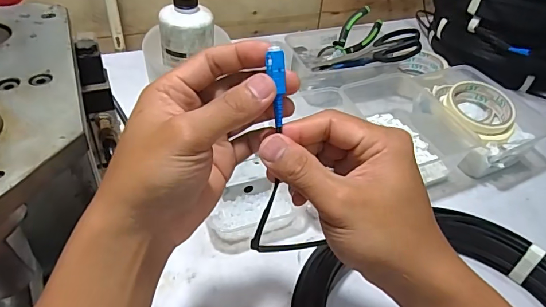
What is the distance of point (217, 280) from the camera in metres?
0.425

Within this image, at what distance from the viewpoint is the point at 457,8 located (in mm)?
701

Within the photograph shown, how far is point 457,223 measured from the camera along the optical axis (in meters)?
0.449

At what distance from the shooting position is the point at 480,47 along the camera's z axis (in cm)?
69.5

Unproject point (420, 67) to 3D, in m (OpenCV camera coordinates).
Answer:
(0.260, -0.151, 0.725)

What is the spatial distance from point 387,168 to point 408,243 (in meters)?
0.044

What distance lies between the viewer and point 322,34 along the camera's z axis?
2.265 ft

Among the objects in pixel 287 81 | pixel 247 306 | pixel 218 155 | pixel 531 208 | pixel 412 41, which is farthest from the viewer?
pixel 412 41

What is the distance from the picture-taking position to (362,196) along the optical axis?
229 mm

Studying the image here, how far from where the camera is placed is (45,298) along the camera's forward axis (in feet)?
0.745

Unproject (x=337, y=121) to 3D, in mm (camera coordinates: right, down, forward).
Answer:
(40, -20, 252)

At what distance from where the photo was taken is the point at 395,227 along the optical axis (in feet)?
0.752

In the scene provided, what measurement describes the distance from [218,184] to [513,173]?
1.560ft

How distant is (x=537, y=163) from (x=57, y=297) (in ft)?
2.032

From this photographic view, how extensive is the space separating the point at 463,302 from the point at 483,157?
1.132 feet

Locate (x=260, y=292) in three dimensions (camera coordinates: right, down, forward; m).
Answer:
(-0.013, 0.141, 0.418)

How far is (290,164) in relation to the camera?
0.792 feet

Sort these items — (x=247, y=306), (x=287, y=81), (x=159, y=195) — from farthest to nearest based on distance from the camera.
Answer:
1. (x=247, y=306)
2. (x=287, y=81)
3. (x=159, y=195)

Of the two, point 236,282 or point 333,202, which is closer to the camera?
point 333,202

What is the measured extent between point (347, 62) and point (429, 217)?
1.512ft

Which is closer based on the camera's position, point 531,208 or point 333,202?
point 333,202

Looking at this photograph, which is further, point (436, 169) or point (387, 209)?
point (436, 169)

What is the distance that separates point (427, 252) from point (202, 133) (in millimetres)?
143
